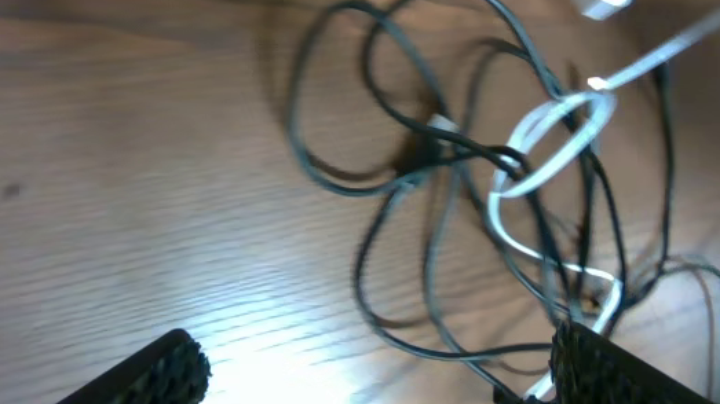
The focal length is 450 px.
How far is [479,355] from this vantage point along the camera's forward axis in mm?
285

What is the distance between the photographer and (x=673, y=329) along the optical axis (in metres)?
0.37

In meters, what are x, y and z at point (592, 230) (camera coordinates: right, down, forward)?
(0.167, 0.020, 0.314)

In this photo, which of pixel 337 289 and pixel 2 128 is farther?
pixel 337 289

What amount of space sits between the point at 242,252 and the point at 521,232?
0.18 metres

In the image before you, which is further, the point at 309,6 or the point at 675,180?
the point at 675,180

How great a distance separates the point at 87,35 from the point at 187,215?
8.5 cm

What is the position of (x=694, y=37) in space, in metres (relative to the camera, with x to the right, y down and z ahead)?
(0.261, -0.128, 0.334)

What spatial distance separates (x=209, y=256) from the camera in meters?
0.22

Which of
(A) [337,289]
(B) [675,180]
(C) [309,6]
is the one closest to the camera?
(C) [309,6]

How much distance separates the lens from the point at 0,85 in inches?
6.98

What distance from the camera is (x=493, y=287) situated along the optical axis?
28.5cm

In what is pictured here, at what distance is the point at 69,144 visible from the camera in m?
0.19

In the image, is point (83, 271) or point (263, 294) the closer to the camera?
point (83, 271)

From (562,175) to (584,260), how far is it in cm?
6.7

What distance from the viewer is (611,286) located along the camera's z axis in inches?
12.95

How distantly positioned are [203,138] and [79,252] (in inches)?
2.81

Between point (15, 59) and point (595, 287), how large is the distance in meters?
0.36

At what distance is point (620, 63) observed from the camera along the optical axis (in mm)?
305

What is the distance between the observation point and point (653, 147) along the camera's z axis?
1.081 ft

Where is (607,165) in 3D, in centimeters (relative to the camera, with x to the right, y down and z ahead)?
(17.8, -2.6, 31.3)

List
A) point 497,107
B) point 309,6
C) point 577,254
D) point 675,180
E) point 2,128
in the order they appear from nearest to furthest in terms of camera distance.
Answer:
1. point 2,128
2. point 309,6
3. point 497,107
4. point 577,254
5. point 675,180

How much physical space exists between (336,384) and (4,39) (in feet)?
0.72
